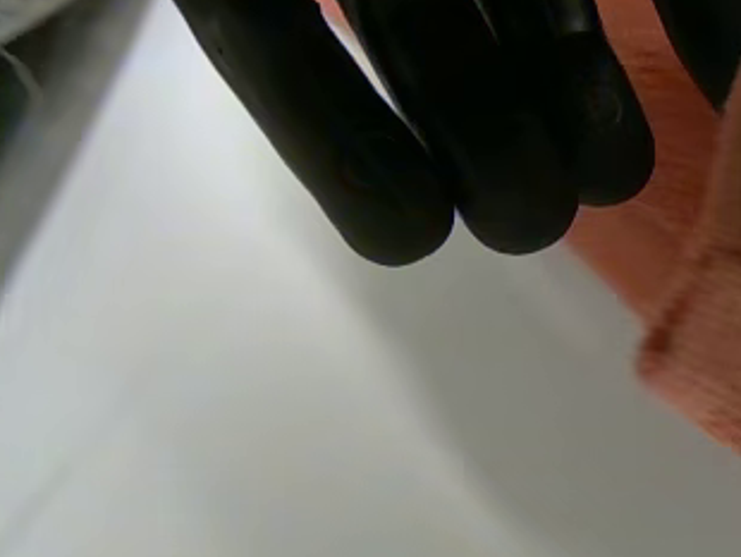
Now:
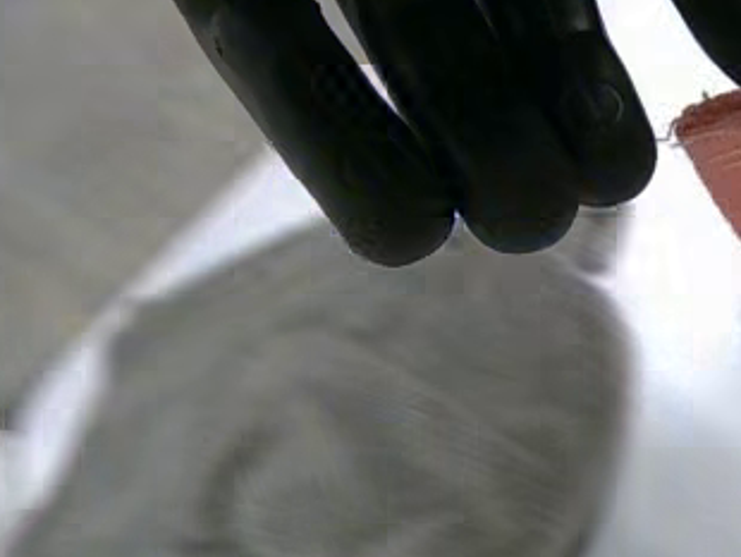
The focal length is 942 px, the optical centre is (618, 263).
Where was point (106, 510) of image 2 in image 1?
out of view
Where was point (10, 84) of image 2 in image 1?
out of view
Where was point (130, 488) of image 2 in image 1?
out of view
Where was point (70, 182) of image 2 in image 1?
out of view
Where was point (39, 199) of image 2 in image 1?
out of view
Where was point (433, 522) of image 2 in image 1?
out of view
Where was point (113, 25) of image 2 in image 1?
out of view
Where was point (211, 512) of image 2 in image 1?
out of view
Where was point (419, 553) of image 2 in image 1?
out of view
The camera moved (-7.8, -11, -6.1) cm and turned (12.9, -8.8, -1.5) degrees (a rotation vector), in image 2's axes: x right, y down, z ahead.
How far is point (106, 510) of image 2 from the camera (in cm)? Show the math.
Match in image 1: out of view, so can't triangulate
Depth ≈ 41.7 cm
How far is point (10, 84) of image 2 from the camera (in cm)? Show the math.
Match in image 1: out of view, so can't triangulate
Depth ≈ 57.3 cm
